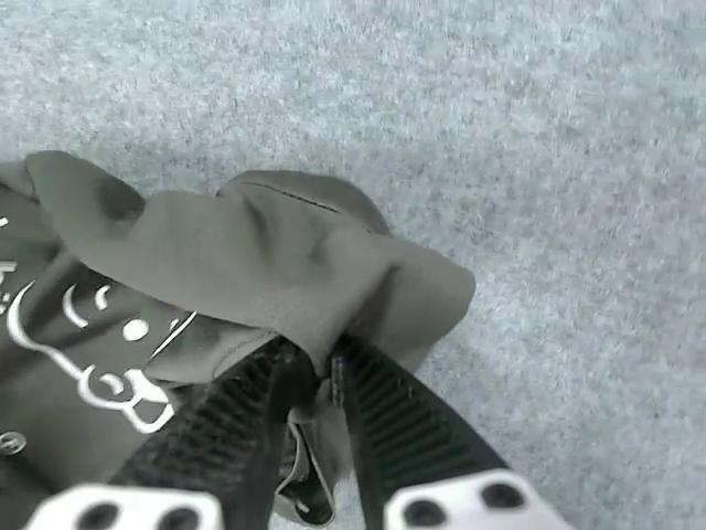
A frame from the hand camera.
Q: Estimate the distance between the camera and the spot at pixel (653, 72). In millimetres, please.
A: 247 millimeters
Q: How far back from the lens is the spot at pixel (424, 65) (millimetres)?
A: 245 millimeters
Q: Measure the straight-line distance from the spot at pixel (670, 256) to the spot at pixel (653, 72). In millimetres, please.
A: 91 millimeters
